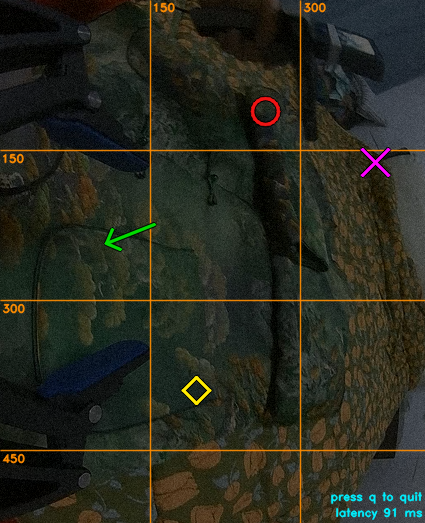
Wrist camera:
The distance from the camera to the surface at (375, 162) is 144 centimetres.
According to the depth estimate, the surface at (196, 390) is 19 centimetres from the camera.
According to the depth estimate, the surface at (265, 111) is 39 centimetres from the camera.
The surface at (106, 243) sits 17 centimetres from the camera.
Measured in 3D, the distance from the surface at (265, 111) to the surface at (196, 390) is 44 centimetres.
